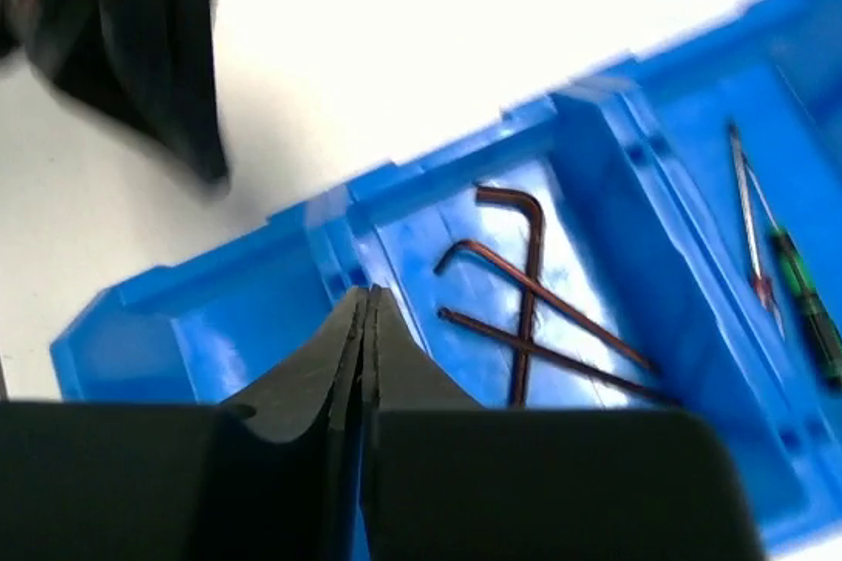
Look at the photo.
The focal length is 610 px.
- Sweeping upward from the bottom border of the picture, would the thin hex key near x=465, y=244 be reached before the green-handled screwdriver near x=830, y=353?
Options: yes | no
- no
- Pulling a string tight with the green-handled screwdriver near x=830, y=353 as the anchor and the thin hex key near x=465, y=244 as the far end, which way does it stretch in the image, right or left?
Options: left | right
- left
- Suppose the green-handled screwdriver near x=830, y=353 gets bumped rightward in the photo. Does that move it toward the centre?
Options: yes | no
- no
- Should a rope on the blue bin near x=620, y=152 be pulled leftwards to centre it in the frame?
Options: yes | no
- yes
